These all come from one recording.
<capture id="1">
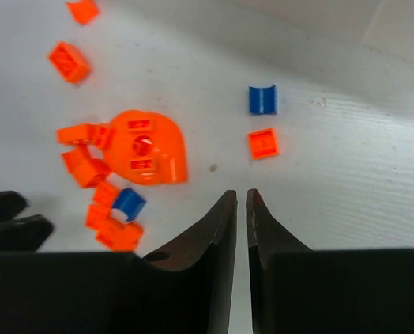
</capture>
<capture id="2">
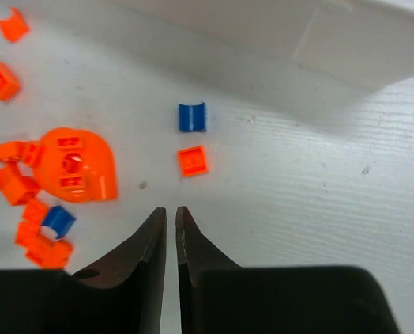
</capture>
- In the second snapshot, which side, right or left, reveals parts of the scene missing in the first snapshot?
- right
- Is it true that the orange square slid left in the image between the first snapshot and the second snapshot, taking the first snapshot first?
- yes
